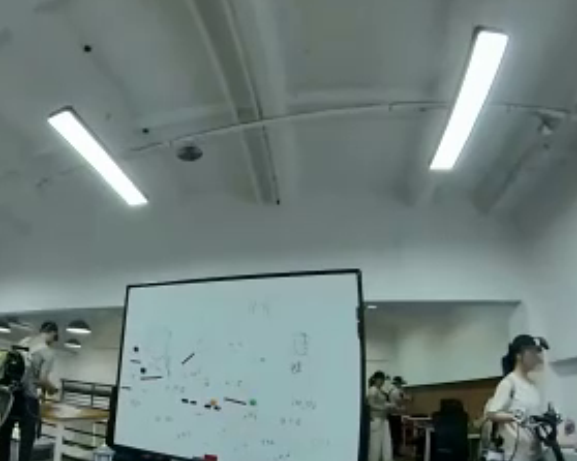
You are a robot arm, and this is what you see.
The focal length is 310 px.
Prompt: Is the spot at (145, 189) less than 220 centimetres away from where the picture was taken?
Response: Nope.

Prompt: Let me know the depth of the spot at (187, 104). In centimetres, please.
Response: 288.2 centimetres.

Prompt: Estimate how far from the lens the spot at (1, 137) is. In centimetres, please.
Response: 264.6 centimetres.

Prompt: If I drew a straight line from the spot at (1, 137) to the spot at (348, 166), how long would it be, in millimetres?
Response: 3853 millimetres.

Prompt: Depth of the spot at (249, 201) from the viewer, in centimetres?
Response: 400.6 centimetres.

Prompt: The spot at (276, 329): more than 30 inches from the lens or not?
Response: Yep.

